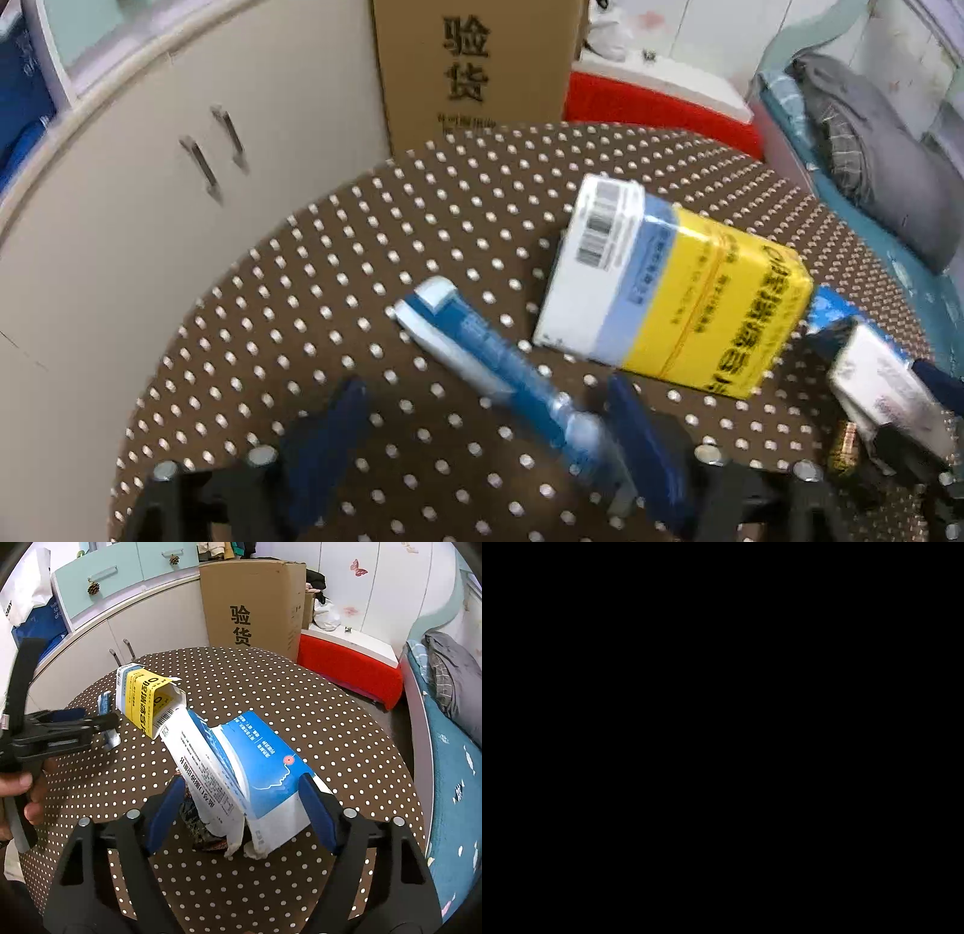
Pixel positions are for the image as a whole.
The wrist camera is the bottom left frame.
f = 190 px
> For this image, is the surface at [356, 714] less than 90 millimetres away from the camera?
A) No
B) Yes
A) No
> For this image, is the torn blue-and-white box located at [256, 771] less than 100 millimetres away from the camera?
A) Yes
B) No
B) No
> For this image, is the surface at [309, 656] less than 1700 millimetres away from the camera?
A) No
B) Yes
B) Yes
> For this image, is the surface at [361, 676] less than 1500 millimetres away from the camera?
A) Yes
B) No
A) Yes
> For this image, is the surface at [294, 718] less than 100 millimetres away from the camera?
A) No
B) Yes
A) No
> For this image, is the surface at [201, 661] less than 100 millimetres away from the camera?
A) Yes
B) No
B) No
